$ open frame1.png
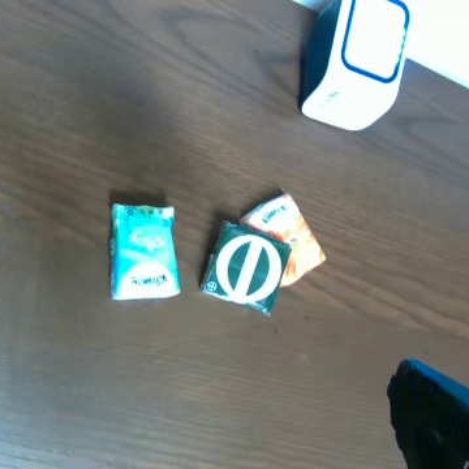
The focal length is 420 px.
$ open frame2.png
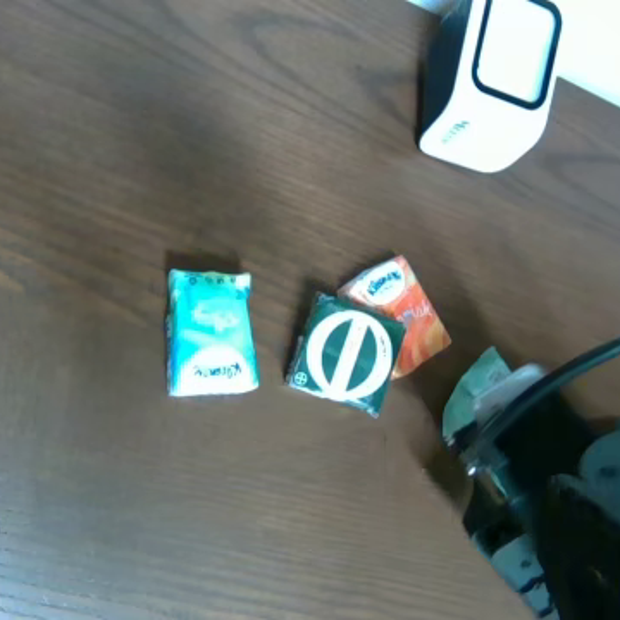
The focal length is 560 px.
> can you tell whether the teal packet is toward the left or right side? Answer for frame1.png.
Left.
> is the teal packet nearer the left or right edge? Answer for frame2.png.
Left.
